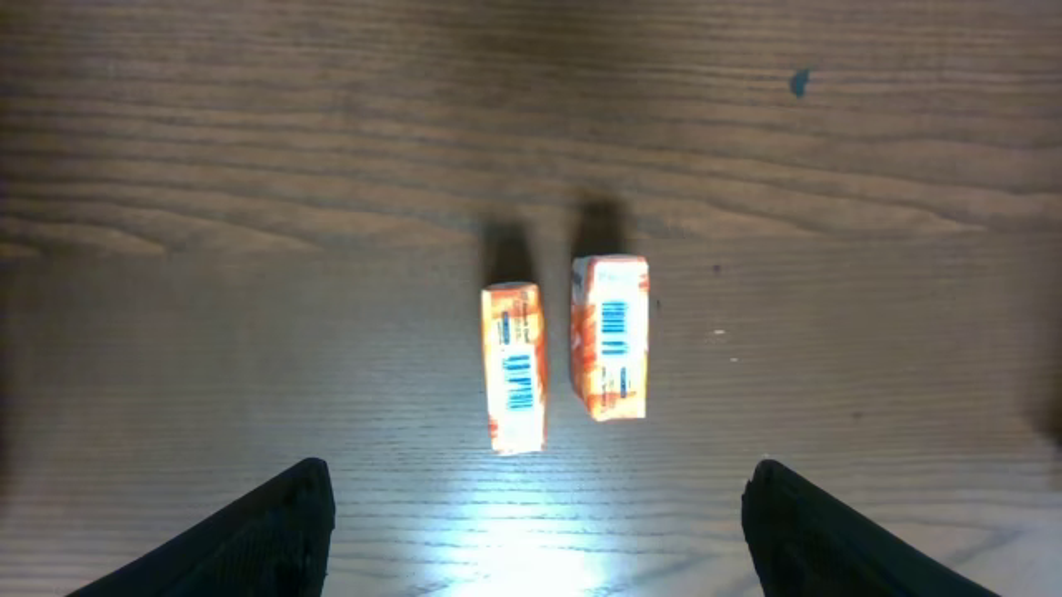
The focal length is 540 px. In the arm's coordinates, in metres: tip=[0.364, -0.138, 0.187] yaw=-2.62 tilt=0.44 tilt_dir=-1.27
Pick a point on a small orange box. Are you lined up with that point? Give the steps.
Small orange box: at (609, 276)
Where the gripper would land: (498, 365)
Error right in the image ≈ 0.048 m
Error up in the image ≈ 0.040 m
Image right, in the arm's axes = (cos(yaw), sin(yaw)) = (cos(-2.62), sin(-2.62)) = (-0.867, -0.498)
Image up, in the arm's axes = (-sin(yaw), cos(yaw)) = (0.498, -0.867)
Move = error right × image right + error up × image up = 0.048 × (-0.867, -0.498) + 0.040 × (0.498, -0.867) = (-0.022, -0.059) m
New position = tip + move = (0.364, -0.138) + (-0.022, -0.059) = (0.342, -0.197) m
Distance to move = √((-0.022)² + (-0.059)²) = 0.063 m
Lined up (within 0.02 m)? 0.063 ≥ 0.02, so no
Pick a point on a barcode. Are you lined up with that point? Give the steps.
Barcode: at (614, 309)
Where the gripper would land: (498, 365)
Error right in the image ≈ 0.050 m
Error up in the image ≈ 0.025 m
Image right, in the arm's axes = (cos(yaw), sin(yaw)) = (cos(-2.62), sin(-2.62)) = (-0.867, -0.498)
Image up, in the arm's axes = (-sin(yaw), cos(yaw)) = (0.498, -0.867)
Move = error right × image right + error up × image up = 0.050 × (-0.867, -0.498) + 0.025 × (0.498, -0.867) = (-0.031, -0.047) m
New position = tip + move = (0.364, -0.138) + (-0.031, -0.047) = (0.333, -0.185) m
Distance to move = √((-0.031)² + (-0.047)²) = 0.056 m
Lined up (within 0.02 m)? 0.056 ≥ 0.02, so no
